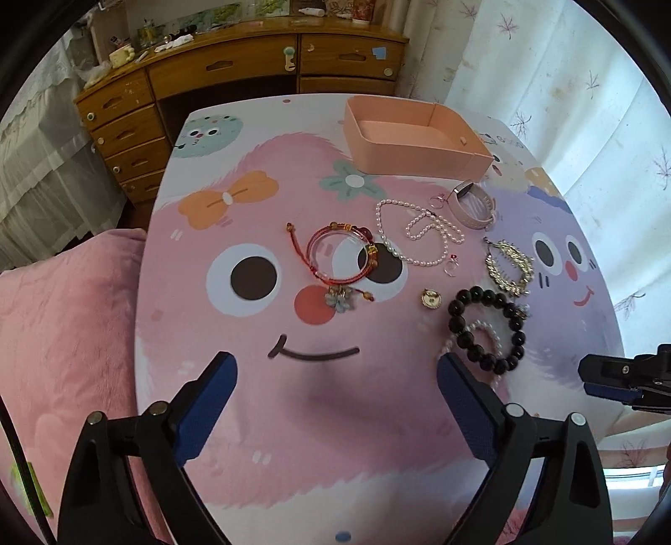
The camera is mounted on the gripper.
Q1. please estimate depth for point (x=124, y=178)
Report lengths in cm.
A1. 77.0 cm.

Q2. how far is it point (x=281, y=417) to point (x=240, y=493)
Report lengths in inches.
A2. 3.0 in.

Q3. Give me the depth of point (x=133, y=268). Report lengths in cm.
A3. 38.9 cm.

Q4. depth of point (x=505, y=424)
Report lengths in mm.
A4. 61 mm.

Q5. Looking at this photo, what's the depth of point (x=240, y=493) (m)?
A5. 0.140 m.

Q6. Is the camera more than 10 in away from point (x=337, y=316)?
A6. No.

